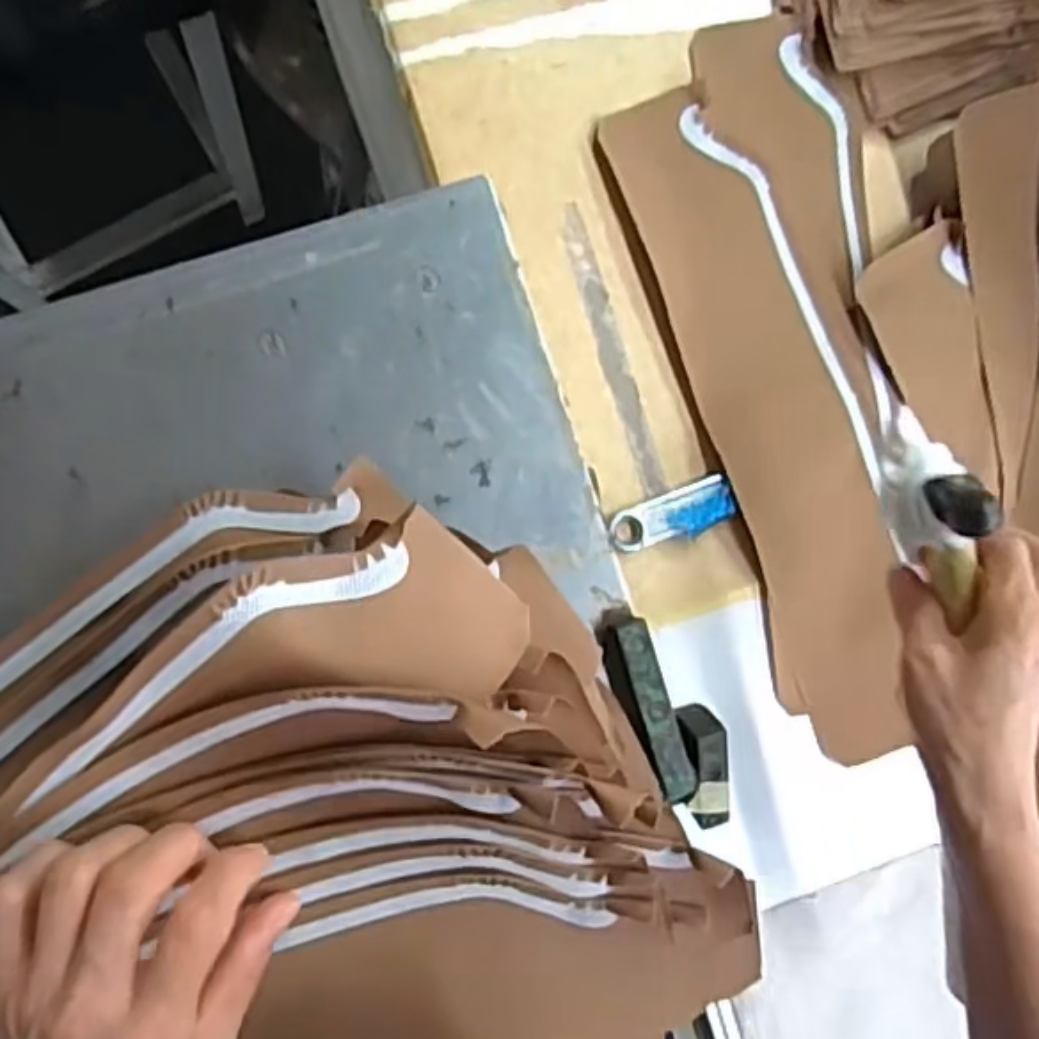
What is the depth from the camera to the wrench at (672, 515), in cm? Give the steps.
Edge pixels: (610, 543), (734, 494)
True size parallel to the image plane ≈ 7.7 cm
Size in pixels = √((734 - 610)² + (543 - 494)²) = 133 px
Focal length ≈ 990 px
Depth = focal length · true size / size in pixels = 990 · 7.7 / 133 = 57.3 cm
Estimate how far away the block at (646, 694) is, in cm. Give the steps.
Edge pixels: (613, 607), (680, 805)
True size parallel to the image plane ≈ 9.4 cm
Size in pixels = √((680 - 613)² + (805 - 607)²) = 209 px
Depth = focal length · true size / size in pixels = 990 · 9.4 / 209 = 44.5 cm
